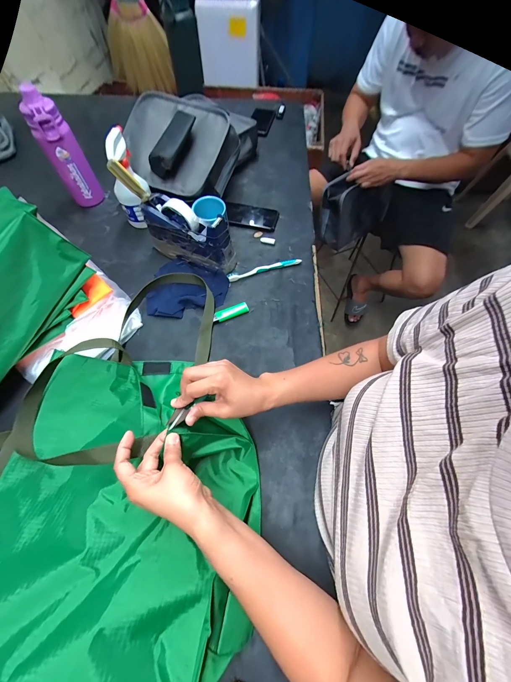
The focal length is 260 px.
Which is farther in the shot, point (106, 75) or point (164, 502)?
point (106, 75)

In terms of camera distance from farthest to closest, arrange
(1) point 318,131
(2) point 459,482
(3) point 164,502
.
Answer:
(1) point 318,131
(3) point 164,502
(2) point 459,482

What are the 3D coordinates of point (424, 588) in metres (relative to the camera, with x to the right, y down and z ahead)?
(0.109, 0.158, 0.169)

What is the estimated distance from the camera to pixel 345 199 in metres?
0.897

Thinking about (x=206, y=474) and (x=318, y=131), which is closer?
(x=206, y=474)

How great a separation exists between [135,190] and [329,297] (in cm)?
113.3

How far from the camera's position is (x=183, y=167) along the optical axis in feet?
2.077

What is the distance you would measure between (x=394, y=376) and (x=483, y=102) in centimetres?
94.7

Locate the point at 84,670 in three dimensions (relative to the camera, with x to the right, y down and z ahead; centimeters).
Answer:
(-16.5, 31.8, 25.5)

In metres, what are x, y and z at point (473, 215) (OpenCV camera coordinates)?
(1.465, -0.842, 1.775)

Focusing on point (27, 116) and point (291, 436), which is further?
point (27, 116)

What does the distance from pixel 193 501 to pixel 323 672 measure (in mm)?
181

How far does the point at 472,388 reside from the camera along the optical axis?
19.0 cm

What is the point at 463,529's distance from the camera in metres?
0.159

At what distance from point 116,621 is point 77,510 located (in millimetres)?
137

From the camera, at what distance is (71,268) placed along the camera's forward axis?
0.480m

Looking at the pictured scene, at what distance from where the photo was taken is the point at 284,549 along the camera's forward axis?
1.204 ft

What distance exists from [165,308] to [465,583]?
54.7cm

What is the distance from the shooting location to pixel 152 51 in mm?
1327

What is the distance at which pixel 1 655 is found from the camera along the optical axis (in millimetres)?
257

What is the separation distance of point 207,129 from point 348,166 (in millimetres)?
495

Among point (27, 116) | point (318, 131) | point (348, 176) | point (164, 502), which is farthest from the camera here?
point (318, 131)

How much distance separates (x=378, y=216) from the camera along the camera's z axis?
1.047 meters
